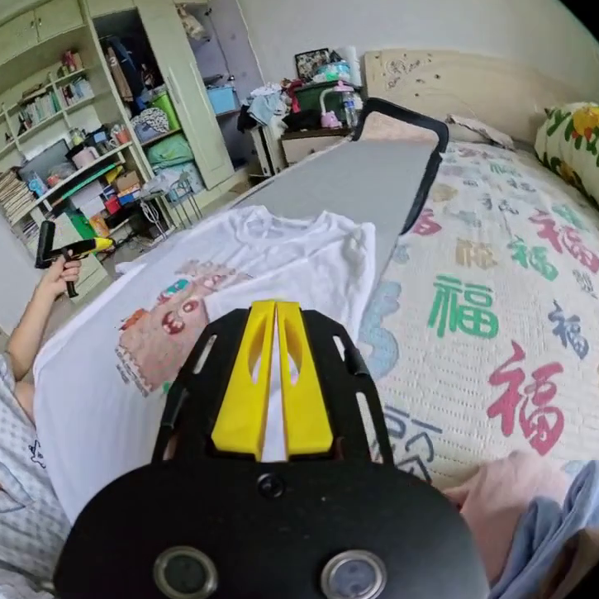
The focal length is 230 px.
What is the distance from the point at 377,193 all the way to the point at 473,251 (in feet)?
0.994

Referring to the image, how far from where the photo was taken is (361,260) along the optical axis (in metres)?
0.340

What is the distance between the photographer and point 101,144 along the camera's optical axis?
1443 mm

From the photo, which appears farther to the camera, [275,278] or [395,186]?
[395,186]

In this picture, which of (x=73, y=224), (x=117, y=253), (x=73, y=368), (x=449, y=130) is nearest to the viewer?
(x=73, y=368)

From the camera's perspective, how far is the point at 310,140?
1618 millimetres

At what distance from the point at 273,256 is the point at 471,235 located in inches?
15.88

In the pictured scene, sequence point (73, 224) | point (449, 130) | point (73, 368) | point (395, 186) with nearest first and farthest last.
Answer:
point (73, 368)
point (395, 186)
point (449, 130)
point (73, 224)

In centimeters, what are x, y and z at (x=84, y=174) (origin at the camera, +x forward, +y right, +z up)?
(140.4, -198.5, 121.9)

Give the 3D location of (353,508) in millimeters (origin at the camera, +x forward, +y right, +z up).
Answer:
(39, 13, -46)

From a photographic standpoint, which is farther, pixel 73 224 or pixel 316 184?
pixel 73 224

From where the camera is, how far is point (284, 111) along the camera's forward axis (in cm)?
169.2

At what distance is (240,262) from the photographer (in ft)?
1.421

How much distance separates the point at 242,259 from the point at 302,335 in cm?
37.4

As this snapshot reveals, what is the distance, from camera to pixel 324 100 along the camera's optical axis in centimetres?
148.3

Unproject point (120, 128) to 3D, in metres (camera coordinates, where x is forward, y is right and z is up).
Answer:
(1.403, -1.617, 1.636)

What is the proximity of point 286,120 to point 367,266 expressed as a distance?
6.823ft

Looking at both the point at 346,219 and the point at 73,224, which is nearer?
the point at 346,219

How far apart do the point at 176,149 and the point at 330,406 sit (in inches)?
107.94

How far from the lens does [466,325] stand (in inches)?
10.45

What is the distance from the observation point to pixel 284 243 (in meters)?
0.453

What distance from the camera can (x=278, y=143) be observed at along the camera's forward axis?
185.2cm

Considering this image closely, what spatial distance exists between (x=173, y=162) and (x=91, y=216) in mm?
1022
